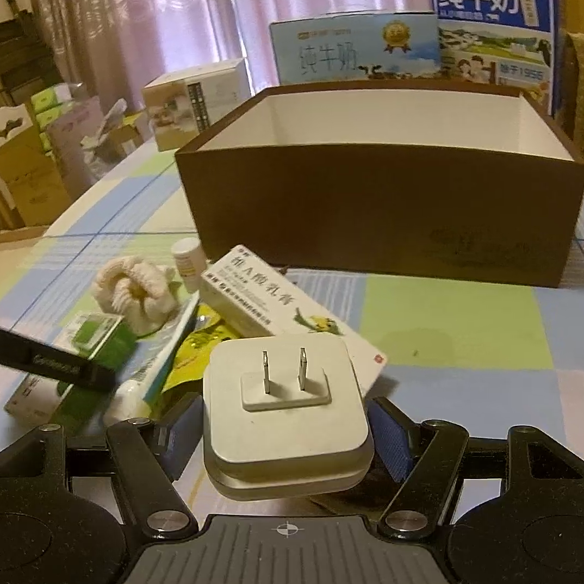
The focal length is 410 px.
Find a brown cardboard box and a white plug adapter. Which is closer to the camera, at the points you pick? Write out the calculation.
Brown cardboard box: pixel (389, 176), depth ≈ 28.6 cm
White plug adapter: pixel (286, 429), depth ≈ 11.3 cm
Compare the depths: 11.3 < 28.6
Closer to the camera: white plug adapter
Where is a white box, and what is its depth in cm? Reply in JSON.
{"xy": [186, 100], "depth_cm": 64.7}
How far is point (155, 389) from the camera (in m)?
0.27
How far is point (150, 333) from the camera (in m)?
0.34
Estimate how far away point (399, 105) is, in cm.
46.0
